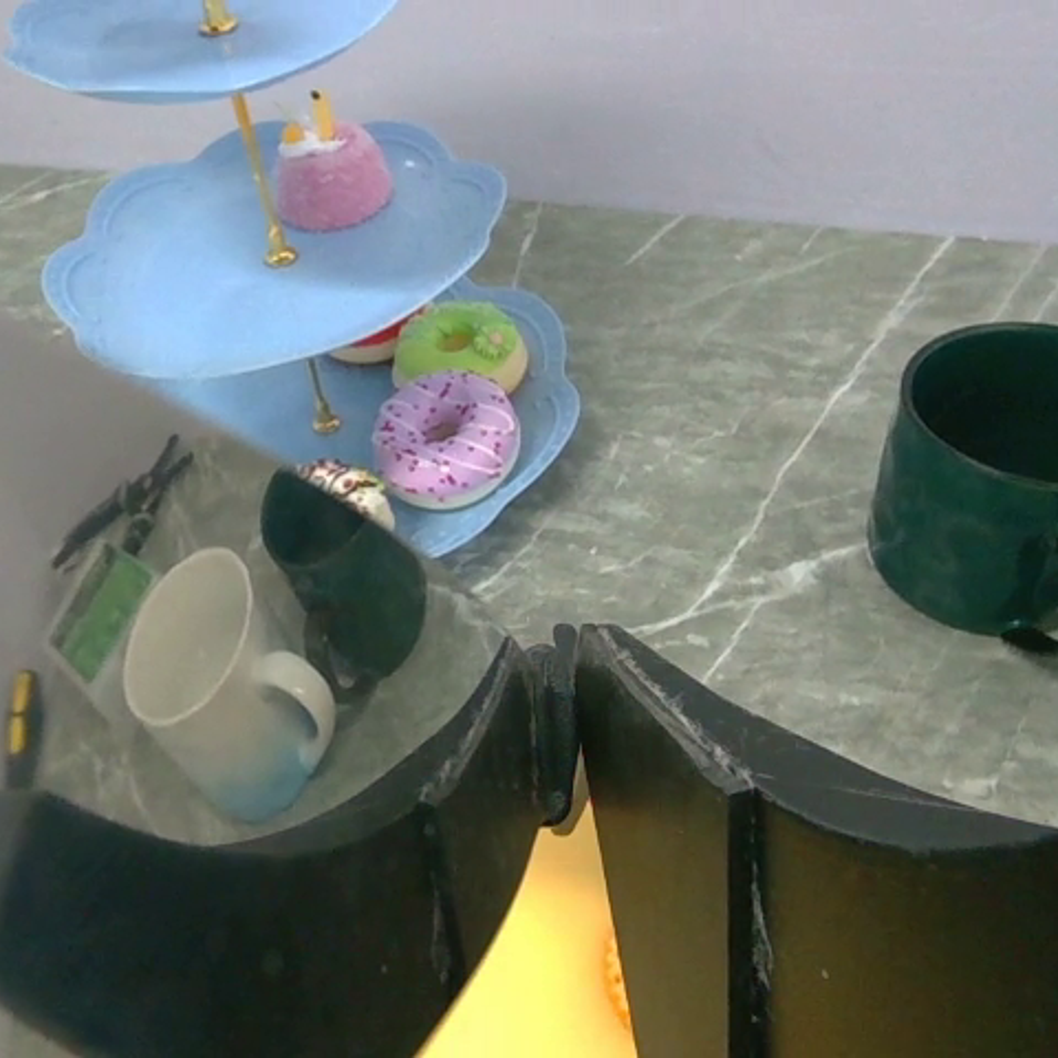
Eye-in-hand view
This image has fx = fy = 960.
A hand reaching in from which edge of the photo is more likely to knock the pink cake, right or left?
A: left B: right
A
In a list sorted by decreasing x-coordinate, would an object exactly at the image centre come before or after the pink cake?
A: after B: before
B
